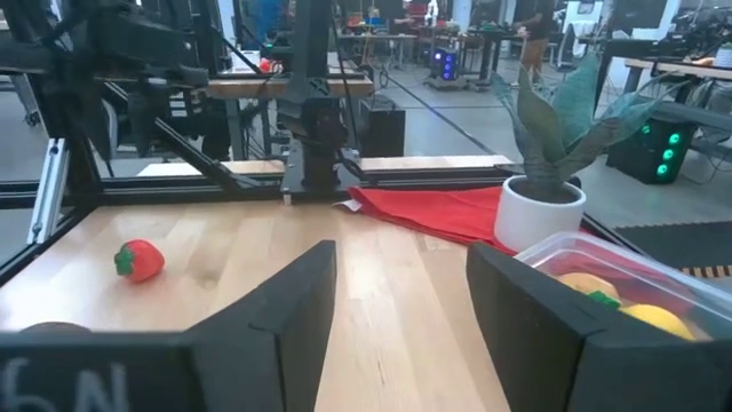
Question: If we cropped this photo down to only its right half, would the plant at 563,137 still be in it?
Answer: yes

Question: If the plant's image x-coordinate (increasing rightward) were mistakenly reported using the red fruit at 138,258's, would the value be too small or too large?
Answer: too small

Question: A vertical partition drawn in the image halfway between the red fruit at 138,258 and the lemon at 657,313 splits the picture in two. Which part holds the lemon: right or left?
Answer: right

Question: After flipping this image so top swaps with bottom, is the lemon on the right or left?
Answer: right

